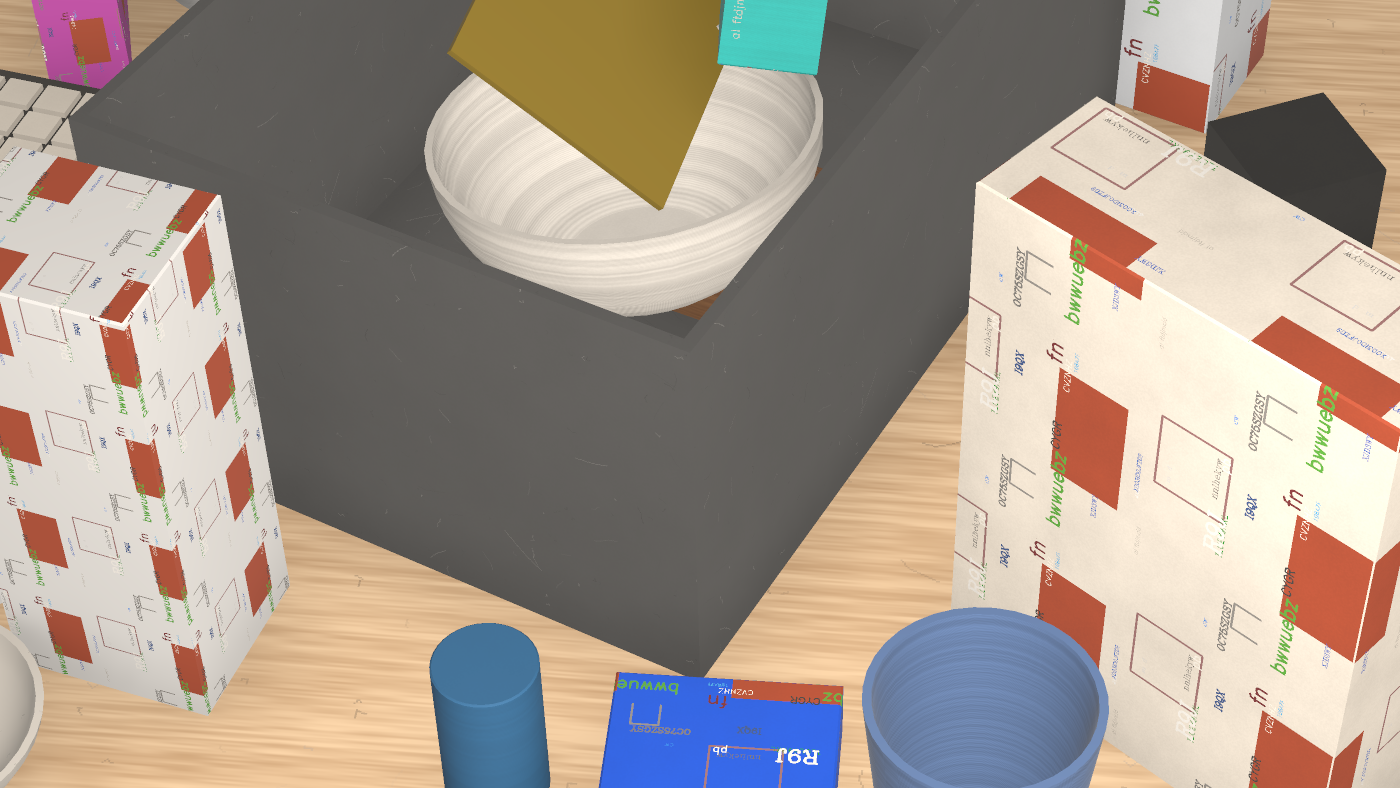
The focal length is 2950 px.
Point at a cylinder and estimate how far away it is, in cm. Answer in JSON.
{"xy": [489, 709], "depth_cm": 100.5}
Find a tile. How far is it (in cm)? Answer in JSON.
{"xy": [603, 76], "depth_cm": 114.8}
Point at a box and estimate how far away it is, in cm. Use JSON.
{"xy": [129, 435], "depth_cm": 98.8}
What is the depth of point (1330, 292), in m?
0.912
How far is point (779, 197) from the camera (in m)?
1.102
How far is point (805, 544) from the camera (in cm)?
114.4
